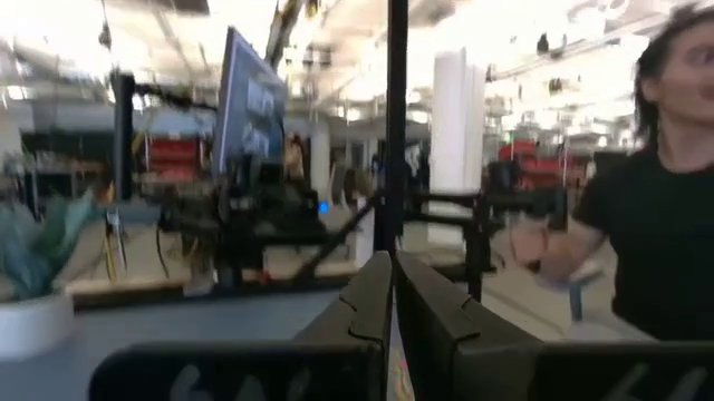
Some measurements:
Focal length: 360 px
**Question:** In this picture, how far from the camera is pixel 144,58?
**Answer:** Approximately 4.370 m.

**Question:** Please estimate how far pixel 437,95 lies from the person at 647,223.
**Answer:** approx 3.834 m

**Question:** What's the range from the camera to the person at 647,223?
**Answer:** 0.673 m or so.

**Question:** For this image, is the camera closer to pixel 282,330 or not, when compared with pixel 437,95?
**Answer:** yes

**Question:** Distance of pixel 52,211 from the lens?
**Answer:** Maybe 0.522 m.

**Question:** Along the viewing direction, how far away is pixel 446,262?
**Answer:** The depth is 0.948 m.

